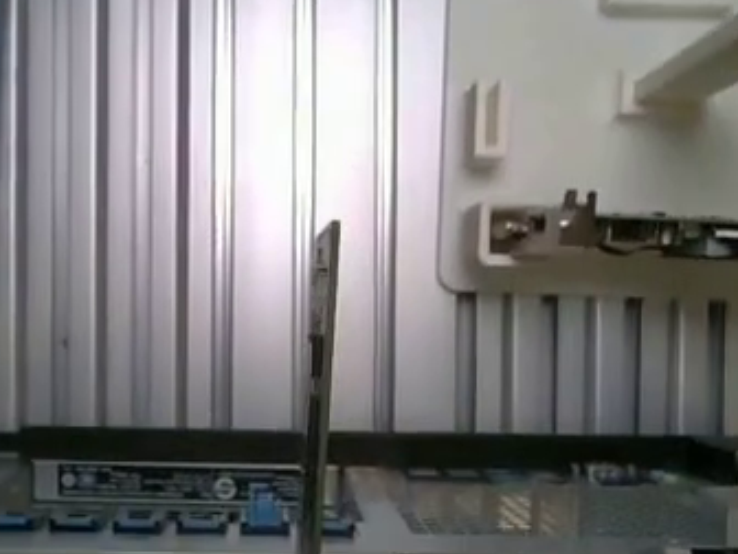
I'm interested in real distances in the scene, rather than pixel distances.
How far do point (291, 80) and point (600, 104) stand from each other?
0.147 metres

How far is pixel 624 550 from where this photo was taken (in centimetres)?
26.6

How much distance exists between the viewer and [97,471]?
15.33 inches

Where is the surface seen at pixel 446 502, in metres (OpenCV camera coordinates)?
(0.029, 0.085, 0.328)

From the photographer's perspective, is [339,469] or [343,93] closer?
[339,469]

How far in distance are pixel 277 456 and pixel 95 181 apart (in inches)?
6.33

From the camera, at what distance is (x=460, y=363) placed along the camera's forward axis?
0.430 meters

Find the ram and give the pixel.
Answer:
(317, 456)

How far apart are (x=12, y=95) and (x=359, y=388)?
22.3 centimetres

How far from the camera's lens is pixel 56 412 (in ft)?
1.329

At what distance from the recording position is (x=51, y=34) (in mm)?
414

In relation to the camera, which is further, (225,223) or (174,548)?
(225,223)

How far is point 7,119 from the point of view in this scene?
0.408 metres

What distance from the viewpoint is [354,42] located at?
1.414 feet

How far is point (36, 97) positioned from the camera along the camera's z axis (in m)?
0.411

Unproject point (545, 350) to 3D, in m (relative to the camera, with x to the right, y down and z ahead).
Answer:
(0.084, 0.036, 0.435)

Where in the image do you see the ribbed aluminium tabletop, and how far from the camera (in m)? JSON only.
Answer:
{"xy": [196, 126], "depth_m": 0.418}

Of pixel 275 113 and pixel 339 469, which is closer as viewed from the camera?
pixel 339 469

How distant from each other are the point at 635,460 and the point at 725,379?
68 millimetres
